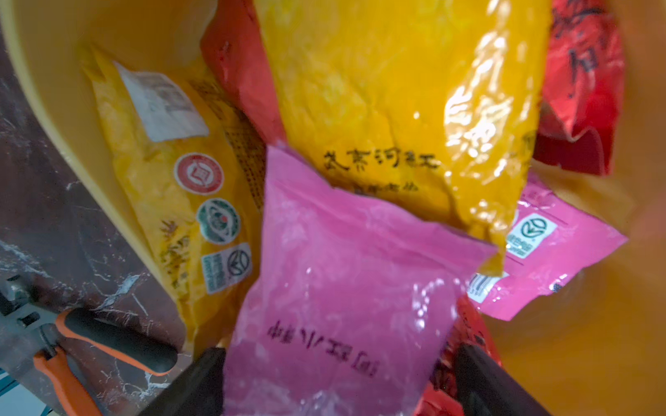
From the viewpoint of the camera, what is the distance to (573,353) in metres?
0.127

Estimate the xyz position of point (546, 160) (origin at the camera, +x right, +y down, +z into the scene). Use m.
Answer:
(0.066, -0.014, 0.084)

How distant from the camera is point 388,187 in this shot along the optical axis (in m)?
0.060

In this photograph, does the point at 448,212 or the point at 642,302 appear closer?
the point at 448,212

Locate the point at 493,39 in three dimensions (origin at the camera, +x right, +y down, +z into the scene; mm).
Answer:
(27, -27, 46)

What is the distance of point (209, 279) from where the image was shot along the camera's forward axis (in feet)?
0.304

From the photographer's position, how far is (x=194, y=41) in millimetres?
134

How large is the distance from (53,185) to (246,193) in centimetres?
20.5

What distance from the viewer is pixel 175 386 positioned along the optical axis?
0.248 feet

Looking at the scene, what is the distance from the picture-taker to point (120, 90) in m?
0.095

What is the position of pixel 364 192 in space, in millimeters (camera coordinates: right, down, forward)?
(7, -3, 63)

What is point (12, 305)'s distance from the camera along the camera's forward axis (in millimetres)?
279

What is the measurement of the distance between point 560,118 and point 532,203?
0.100 feet

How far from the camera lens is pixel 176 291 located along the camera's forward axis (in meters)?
0.096

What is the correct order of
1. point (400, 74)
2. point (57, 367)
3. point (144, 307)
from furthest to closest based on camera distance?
1. point (57, 367)
2. point (144, 307)
3. point (400, 74)

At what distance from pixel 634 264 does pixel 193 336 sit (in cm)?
16.0

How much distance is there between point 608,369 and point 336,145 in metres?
0.146

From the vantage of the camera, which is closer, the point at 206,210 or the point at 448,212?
the point at 448,212

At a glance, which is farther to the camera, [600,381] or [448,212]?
[600,381]

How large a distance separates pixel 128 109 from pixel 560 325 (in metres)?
0.204

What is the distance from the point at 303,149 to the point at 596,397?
0.150 metres

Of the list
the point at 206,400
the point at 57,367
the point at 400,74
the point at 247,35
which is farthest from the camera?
the point at 57,367

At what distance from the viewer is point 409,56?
50mm
